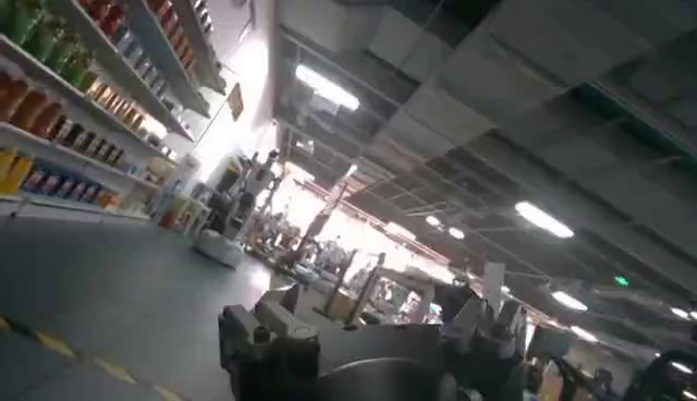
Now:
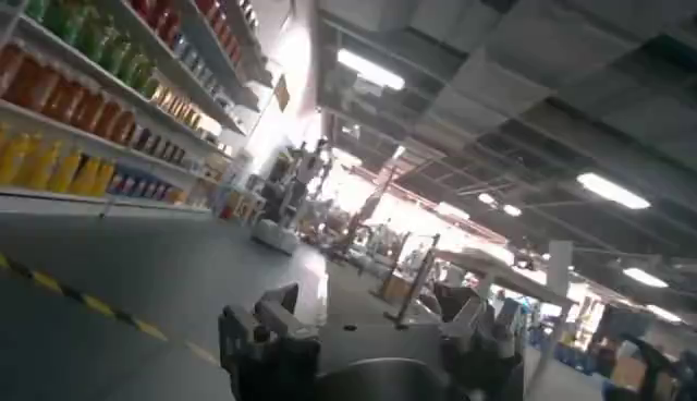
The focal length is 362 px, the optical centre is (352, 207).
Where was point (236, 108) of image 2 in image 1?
[184, 112]
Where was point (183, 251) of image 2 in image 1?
[110, 258]
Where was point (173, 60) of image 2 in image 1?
[115, 54]
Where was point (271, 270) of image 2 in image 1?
[211, 284]
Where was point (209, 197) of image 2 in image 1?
[148, 203]
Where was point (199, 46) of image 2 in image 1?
[147, 43]
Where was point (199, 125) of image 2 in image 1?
[141, 126]
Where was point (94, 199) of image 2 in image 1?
[5, 197]
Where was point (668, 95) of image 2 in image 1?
[591, 137]
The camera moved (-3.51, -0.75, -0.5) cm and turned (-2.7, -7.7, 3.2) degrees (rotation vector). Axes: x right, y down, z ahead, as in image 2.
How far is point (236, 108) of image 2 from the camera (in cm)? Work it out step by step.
In image 1: (184, 112)
Lens distortion: small
Corrected for the turn = (184, 112) rotated by (2.7, 7.7, -3.2) degrees = (233, 107)
Parallax in x = 233 − 236 = -3 px, too small to triangulate
Depth by eye ≈ 411.2 cm
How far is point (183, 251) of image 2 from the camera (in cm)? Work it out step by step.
In image 1: (110, 258)
Lens distortion: small
Corrected for the turn = (110, 258) rotated by (2.7, 7.7, -3.2) degrees = (179, 249)
Parallax in x = 179 − 183 = -4 px, too small to triangulate
Depth by eye ≈ 227.2 cm
